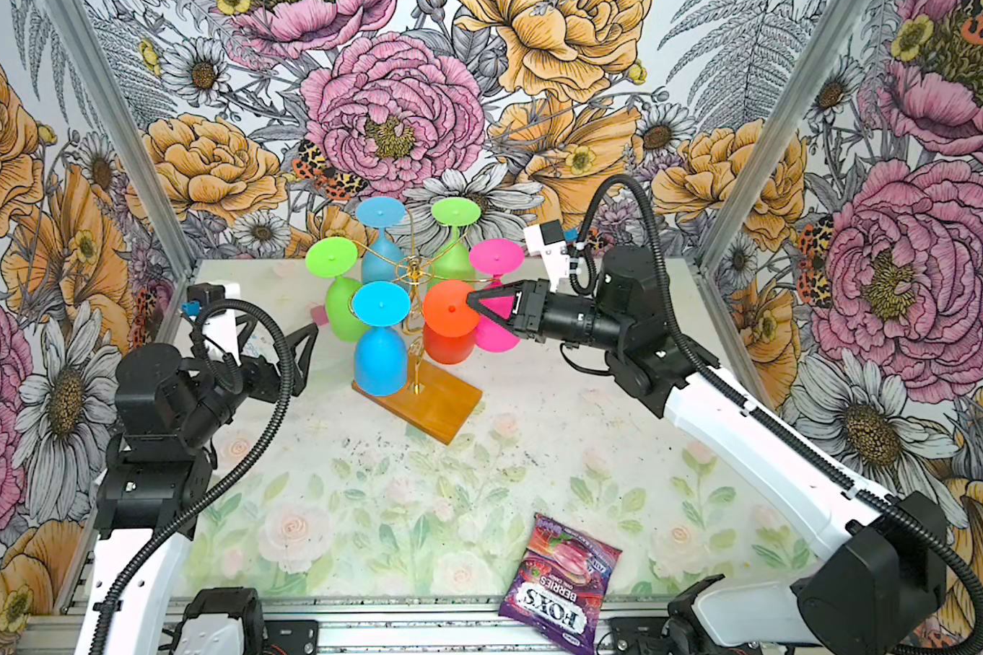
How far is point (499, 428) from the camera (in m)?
0.98
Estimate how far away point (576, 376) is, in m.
0.64
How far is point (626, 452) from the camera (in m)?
0.95
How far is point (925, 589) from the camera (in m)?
0.43
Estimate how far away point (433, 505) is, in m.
0.89
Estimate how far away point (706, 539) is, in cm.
86.3
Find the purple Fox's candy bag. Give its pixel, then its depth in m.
(560, 586), 0.789 m
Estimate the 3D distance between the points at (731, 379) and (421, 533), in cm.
52.5
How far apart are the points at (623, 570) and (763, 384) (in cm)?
53.1
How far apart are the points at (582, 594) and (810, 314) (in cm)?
63.2
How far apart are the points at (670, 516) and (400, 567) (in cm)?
43.9
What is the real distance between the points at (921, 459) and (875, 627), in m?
0.48
